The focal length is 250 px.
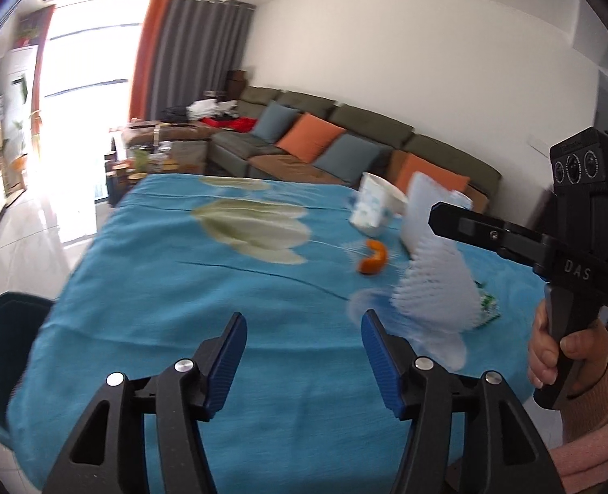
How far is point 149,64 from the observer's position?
78.03 inches

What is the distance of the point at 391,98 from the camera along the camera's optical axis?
159.1 centimetres

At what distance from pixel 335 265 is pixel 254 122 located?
7.610 feet

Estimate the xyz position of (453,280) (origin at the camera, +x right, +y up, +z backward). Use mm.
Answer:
(129, -28, -187)

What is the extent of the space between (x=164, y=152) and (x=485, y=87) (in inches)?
76.24

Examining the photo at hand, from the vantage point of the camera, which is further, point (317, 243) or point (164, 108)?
point (164, 108)

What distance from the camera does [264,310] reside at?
18.0 cm

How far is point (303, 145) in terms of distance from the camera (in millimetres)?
1753

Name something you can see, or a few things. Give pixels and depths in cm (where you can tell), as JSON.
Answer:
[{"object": "blue cloth", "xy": [171, 274], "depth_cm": 18.4}, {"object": "orange peel", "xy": [372, 258], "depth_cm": 25.5}, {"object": "tipped paper cup", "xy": [372, 209], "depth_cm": 31.0}, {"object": "teal chair", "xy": [5, 347]}, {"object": "white foam fruit net", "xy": [436, 290]}, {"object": "green-white wrapper", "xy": [489, 308], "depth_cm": 24.7}]

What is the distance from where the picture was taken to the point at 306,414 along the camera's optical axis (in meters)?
0.122

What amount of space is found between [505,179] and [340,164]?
1.132 meters

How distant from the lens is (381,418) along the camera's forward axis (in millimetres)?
125

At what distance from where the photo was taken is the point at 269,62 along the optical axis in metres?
2.402

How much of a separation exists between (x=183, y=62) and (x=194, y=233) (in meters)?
3.416

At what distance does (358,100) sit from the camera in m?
1.783

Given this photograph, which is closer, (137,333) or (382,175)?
(137,333)

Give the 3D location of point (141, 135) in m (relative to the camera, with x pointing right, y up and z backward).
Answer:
(-1.286, 0.897, -1.533)

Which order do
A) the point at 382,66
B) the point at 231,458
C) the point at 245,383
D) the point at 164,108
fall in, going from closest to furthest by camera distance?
the point at 231,458, the point at 245,383, the point at 382,66, the point at 164,108
